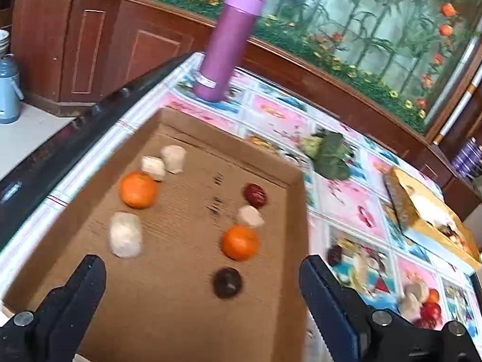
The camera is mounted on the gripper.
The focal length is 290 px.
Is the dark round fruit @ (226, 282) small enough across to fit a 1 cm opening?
no
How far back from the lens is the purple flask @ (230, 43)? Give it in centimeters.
44.0 cm from the camera.
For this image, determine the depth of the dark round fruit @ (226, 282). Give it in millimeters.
About 224 mm from the camera.
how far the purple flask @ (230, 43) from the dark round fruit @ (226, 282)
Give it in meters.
I'd say 0.378 m.
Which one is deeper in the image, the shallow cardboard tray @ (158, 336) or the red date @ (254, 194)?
the red date
